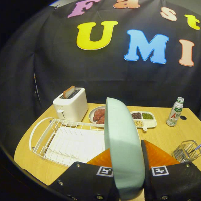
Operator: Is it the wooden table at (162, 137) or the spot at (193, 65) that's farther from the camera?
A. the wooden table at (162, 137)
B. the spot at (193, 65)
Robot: B
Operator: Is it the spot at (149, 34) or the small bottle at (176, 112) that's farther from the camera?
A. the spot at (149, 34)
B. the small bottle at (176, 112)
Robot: A
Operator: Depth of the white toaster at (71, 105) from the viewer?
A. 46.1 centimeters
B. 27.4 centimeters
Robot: A
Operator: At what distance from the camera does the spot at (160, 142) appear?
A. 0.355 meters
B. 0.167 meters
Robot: A
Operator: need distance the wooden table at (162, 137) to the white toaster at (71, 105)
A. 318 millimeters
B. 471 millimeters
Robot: B
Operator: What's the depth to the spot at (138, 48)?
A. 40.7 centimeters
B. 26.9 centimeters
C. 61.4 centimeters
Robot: C
